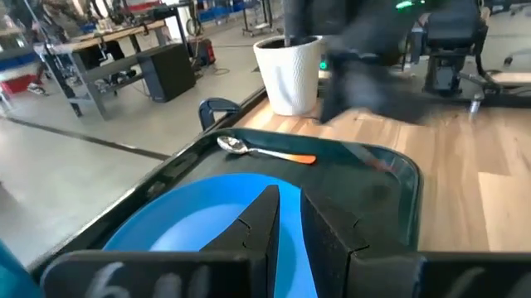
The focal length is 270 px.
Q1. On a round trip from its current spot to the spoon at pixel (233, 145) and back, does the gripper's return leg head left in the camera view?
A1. no

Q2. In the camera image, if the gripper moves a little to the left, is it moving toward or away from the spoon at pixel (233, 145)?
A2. toward

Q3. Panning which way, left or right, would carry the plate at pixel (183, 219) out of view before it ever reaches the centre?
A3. right

